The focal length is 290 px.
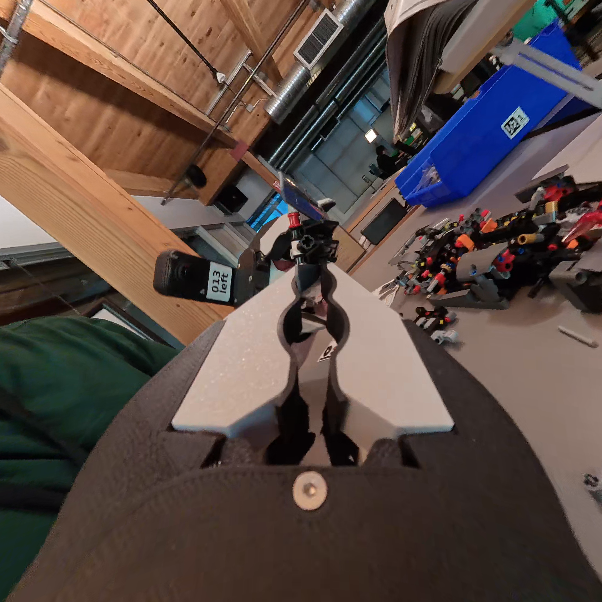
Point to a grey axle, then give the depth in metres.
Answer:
(577, 336), 0.157 metres

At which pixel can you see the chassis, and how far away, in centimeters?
[509,256], 21.1 centimeters

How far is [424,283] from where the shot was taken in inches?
13.26

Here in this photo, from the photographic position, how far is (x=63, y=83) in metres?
2.55

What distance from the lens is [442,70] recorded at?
1.008 ft

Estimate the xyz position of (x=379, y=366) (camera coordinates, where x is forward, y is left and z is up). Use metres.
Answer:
(0.078, -0.021, -0.018)

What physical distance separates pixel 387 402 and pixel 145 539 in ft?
0.17

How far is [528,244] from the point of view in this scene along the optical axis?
0.691ft

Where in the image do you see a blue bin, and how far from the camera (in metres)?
(490, 141), 0.464 metres

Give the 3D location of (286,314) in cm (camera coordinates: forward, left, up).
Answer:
(9.8, 0.5, -0.4)

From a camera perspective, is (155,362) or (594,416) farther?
(155,362)

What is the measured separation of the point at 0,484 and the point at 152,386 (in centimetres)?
28.5

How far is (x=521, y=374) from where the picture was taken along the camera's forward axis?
0.17 metres

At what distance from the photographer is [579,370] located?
147 millimetres

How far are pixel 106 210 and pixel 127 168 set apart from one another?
4.00 meters

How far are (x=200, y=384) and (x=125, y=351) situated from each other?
39.3cm

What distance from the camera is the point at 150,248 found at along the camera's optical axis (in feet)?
2.62

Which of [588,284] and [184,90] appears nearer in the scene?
[588,284]

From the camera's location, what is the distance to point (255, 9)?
141.68 inches
